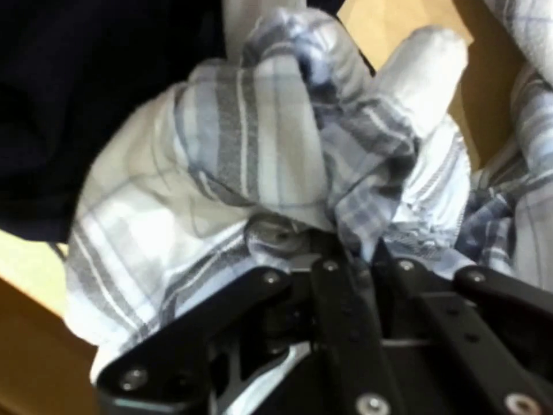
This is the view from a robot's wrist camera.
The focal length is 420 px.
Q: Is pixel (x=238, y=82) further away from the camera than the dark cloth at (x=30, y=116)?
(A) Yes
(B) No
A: (B) No
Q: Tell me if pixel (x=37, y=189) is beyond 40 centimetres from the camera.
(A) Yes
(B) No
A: (B) No
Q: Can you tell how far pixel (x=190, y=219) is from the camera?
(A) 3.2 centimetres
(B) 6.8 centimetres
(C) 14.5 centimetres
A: (C) 14.5 centimetres
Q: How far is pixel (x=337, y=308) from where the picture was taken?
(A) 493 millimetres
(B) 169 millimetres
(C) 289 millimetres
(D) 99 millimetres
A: (D) 99 millimetres
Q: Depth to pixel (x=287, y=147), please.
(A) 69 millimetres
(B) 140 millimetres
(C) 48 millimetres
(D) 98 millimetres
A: (B) 140 millimetres
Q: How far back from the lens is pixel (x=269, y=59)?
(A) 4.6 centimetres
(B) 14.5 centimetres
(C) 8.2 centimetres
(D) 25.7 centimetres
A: (B) 14.5 centimetres
